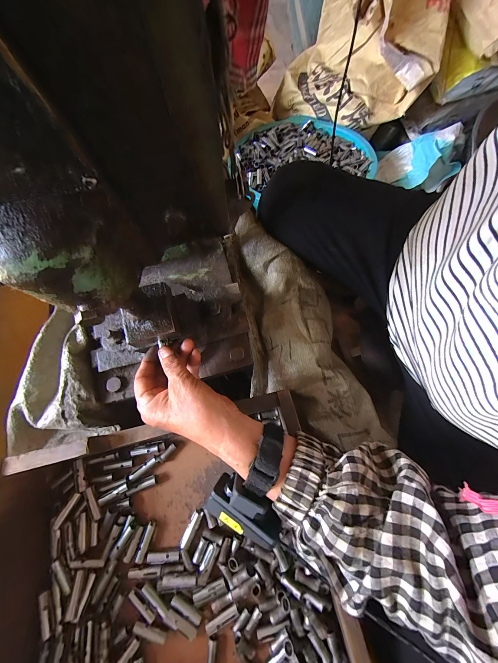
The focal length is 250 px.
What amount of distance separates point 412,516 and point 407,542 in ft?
0.059

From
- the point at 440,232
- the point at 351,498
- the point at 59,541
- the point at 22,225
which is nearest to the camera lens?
the point at 22,225

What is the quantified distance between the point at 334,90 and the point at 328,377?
2.521 ft

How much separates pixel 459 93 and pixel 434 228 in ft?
2.317

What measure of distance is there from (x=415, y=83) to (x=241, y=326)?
73.7cm

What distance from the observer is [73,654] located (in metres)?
0.264

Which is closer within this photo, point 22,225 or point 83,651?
point 22,225

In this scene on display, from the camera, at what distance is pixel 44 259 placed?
0.116 meters

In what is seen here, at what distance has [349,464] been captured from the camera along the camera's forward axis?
222mm

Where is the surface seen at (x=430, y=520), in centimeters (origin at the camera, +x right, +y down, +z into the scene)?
(13.7, 14.2, 19.4)

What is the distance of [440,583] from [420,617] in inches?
1.20

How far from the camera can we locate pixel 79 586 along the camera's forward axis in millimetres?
285

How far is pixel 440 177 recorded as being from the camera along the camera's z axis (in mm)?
648

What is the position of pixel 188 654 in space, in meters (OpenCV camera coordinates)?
(-0.064, 0.342, 0.282)

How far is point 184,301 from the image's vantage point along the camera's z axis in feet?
1.027

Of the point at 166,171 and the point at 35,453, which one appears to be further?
the point at 35,453

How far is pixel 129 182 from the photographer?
0.373ft

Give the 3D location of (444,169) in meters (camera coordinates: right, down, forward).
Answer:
(0.517, -0.431, 0.624)

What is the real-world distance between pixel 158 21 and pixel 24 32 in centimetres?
3.7

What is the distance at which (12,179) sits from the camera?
0.321ft

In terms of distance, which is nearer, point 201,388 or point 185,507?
point 201,388

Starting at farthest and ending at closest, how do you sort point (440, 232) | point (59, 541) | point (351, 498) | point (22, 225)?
point (59, 541), point (440, 232), point (351, 498), point (22, 225)

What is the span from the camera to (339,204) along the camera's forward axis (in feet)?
1.179
